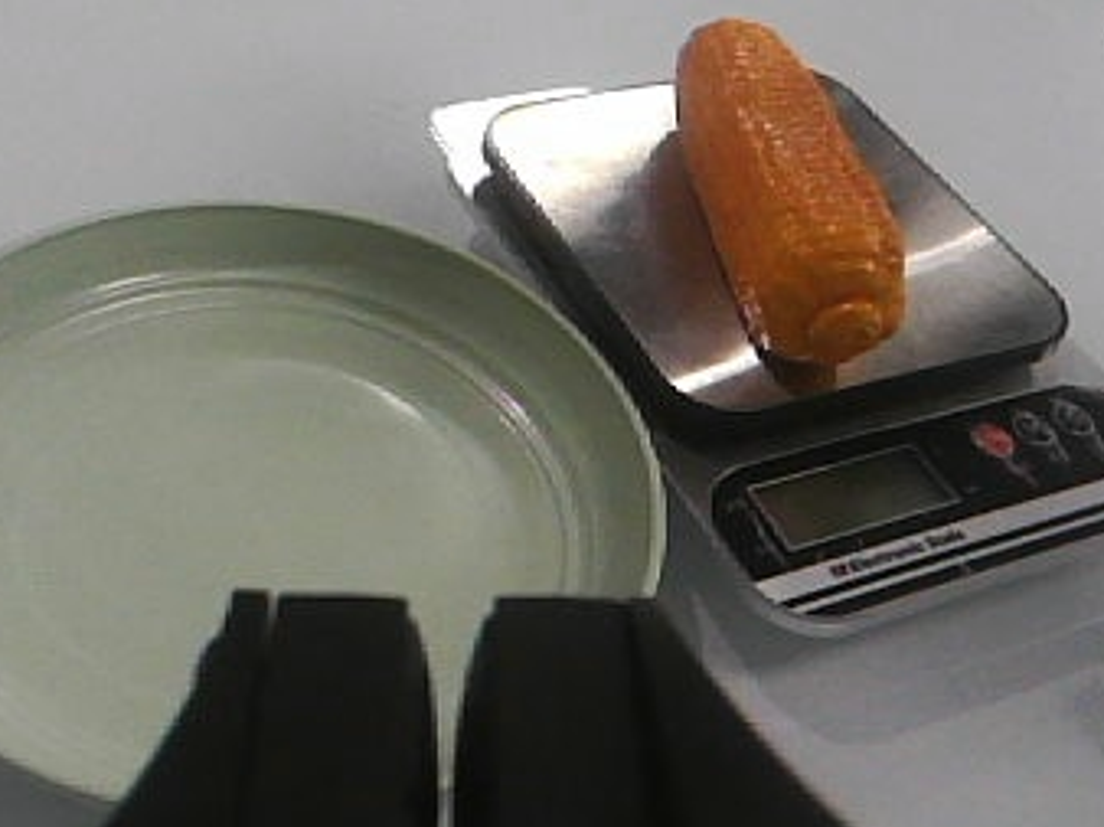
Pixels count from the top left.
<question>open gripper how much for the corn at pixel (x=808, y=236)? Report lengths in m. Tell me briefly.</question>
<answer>It's about 0.04 m across.</answer>
